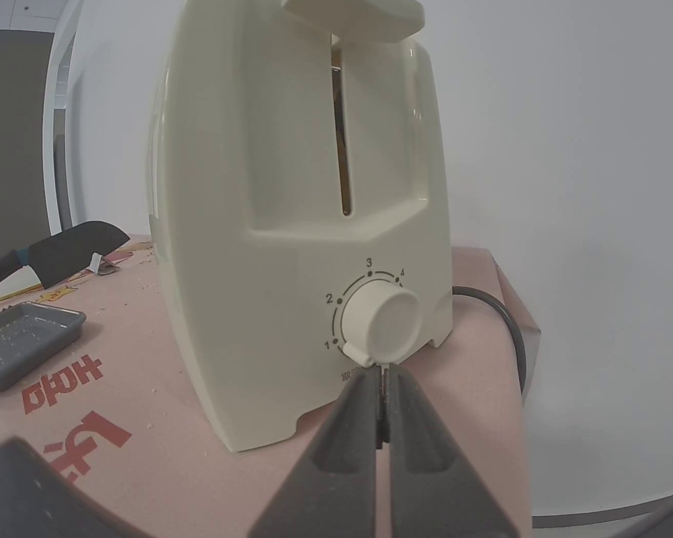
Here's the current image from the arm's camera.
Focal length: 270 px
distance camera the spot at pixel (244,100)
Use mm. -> 67 mm
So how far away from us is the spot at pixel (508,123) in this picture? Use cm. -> 23.3 cm
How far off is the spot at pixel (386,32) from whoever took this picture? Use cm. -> 6.8 cm
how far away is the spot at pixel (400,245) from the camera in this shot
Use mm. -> 104 mm
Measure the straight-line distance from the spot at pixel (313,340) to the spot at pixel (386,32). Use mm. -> 109 mm
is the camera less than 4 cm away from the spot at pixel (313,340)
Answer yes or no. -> no
